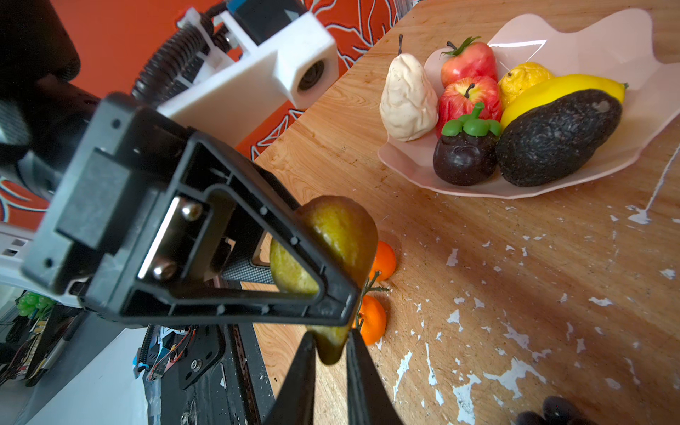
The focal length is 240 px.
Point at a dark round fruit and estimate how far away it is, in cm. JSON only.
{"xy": [464, 161], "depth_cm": 22.6}
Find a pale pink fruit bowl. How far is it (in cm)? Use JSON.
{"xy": [607, 50], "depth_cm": 23.5}
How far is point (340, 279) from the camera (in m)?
0.09
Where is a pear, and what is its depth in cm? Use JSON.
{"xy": [409, 115], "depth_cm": 26.4}
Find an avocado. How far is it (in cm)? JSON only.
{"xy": [551, 139], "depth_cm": 16.9}
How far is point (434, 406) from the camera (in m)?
0.19
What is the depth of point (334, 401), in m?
0.23
